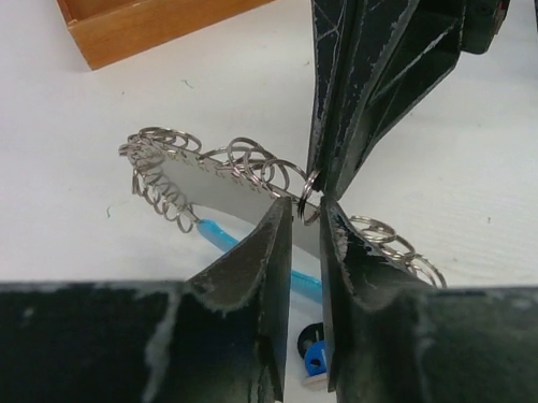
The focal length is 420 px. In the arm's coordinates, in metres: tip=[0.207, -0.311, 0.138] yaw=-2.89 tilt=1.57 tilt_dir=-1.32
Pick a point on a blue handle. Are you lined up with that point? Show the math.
Blue handle: at (303, 285)
Where the gripper would land if lowered straight down: (327, 319)
Gap right in the picture ≈ -0.013 m
Gap up in the picture ≈ 0.018 m
Picture right, in the arm's axes = (cos(yaw), sin(yaw)) = (cos(-2.89), sin(-2.89)) = (-0.969, -0.249)
Picture up, in the arm's axes = (-sin(yaw), cos(yaw)) = (0.249, -0.969)
Move = gap right * picture right + gap up * picture up = -0.013 * (-0.969, -0.249) + 0.018 * (0.249, -0.969) = (0.017, -0.014) m
New position = tip + move = (0.207, -0.311) + (0.017, -0.014) = (0.224, -0.325) m
Length of the move = sqrt(0.017^2 + (-0.014)^2) = 0.022 m
Lined up (within 0.02 m)? 0.022 >= 0.02, so no
